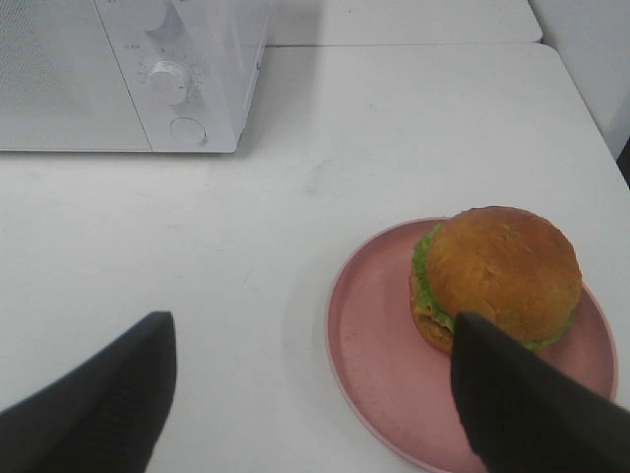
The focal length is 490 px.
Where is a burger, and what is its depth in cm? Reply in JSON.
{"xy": [502, 271], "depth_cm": 31.5}
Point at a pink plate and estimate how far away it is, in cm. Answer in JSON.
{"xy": [379, 365], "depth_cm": 37.7}
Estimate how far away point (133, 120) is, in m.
0.51
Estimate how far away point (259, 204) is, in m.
0.50
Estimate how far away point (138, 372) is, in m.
0.09
